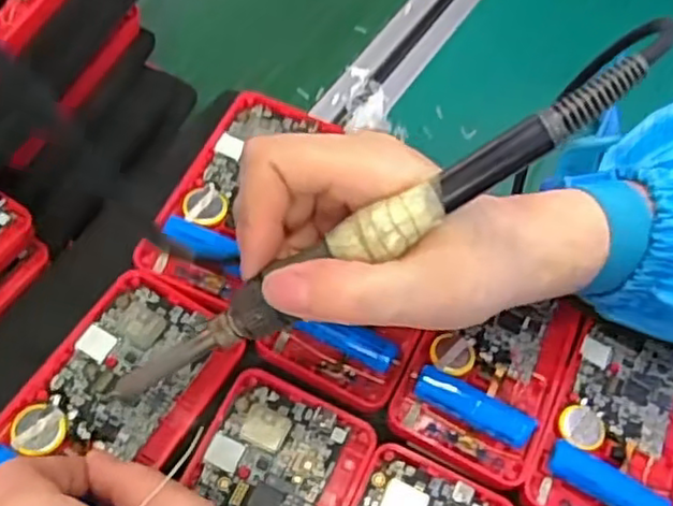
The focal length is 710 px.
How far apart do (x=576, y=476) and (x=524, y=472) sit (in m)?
0.021

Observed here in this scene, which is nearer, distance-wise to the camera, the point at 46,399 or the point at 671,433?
the point at 46,399

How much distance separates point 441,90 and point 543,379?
0.236 metres

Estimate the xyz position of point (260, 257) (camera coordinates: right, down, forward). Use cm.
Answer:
(-2.6, 0.2, 23.8)

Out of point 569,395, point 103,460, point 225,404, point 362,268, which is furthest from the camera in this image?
point 569,395

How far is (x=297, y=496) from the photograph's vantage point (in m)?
0.269

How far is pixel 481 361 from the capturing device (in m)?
0.315

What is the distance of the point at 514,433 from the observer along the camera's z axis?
0.292m

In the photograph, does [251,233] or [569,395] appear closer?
[251,233]

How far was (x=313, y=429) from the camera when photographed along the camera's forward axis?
284 millimetres

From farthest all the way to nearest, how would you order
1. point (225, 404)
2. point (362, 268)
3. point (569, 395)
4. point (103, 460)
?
point (569, 395), point (225, 404), point (103, 460), point (362, 268)

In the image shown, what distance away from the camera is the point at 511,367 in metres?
0.316

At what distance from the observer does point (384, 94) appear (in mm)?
477

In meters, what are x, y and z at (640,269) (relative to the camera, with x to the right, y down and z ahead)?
(0.123, 0.007, 0.293)

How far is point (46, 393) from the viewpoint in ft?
0.896

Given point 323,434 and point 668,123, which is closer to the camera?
point 323,434

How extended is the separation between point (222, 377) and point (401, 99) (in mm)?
255

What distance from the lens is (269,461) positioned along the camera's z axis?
275 mm

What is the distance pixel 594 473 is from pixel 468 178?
0.143 m

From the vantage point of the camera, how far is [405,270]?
0.746 ft

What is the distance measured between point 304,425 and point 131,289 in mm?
93

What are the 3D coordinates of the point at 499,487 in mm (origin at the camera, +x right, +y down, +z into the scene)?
(65, 94, 281)
